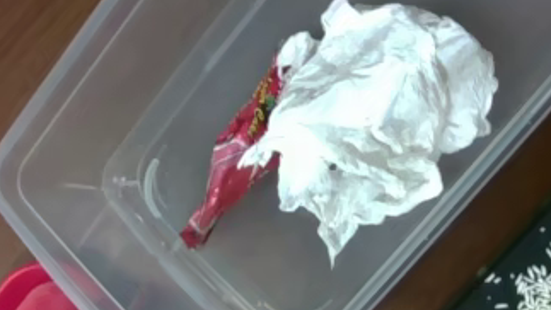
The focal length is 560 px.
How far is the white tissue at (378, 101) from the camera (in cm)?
29.7
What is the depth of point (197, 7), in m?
0.325
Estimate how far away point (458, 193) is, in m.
0.270
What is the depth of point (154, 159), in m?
0.361
